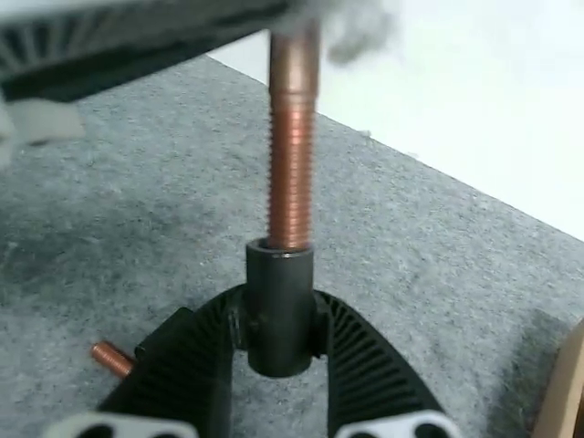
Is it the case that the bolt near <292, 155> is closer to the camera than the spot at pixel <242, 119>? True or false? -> True.
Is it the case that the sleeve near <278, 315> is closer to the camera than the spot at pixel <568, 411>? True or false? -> True.
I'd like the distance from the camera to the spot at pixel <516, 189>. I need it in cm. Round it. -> 43 centimeters or so.
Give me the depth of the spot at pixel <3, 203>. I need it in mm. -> Around 284 millimeters.
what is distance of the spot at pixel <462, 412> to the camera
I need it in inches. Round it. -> It's about 9 inches away.
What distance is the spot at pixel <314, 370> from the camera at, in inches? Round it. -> Somewhere near 9 inches.
